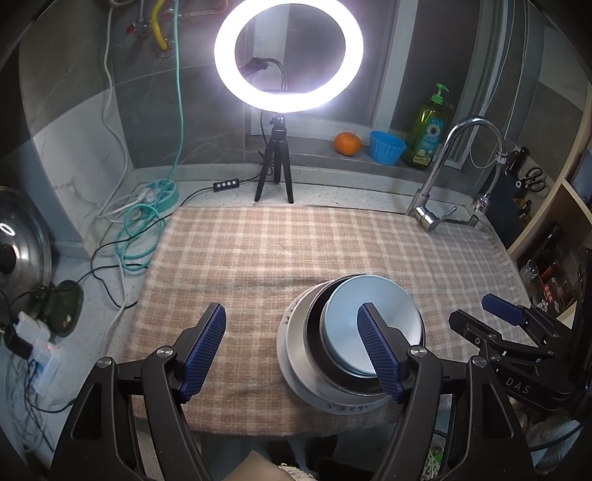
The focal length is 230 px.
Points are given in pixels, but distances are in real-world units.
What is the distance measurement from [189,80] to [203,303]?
0.48m

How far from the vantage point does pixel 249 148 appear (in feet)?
1.84

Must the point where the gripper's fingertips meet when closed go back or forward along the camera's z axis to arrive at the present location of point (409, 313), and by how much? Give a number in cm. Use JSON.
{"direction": "forward", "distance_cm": 8.9}

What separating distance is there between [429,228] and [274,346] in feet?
1.44

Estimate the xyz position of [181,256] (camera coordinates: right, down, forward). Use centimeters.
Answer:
(-20.3, 2.0, 38.2)

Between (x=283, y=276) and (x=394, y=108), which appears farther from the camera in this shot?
(x=394, y=108)

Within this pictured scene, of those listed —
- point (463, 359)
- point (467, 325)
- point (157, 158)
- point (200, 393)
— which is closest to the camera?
point (467, 325)

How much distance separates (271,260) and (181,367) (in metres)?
0.33

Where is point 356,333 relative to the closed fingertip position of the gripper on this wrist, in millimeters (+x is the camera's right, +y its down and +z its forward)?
(63, 52, 73)

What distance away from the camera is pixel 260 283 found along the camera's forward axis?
0.36 meters

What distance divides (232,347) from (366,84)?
729 mm

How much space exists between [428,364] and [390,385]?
1.7 cm

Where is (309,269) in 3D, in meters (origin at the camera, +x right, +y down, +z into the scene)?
(0.030, 0.042, 0.386)

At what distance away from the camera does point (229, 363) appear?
27.8 centimetres

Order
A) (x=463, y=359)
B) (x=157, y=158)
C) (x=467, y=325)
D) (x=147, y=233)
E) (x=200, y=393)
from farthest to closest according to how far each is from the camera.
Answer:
(x=157, y=158) > (x=147, y=233) > (x=463, y=359) > (x=200, y=393) > (x=467, y=325)

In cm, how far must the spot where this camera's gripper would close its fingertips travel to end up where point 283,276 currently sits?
24.2

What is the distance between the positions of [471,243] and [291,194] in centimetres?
51.7

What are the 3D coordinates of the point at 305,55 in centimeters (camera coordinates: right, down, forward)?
(3.5, -49.1, 43.8)

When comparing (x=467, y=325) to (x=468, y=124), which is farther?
(x=468, y=124)

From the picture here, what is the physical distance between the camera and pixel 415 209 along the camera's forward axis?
503 millimetres

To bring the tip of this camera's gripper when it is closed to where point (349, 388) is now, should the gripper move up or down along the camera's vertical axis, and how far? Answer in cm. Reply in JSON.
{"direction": "down", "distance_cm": 10.2}

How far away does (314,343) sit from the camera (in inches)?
8.18

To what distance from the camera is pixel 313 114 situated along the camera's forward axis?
599 mm

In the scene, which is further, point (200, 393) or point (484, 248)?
point (484, 248)

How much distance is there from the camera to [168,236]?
0.40 metres

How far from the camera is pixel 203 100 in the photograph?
0.43m

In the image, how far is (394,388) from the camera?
66mm
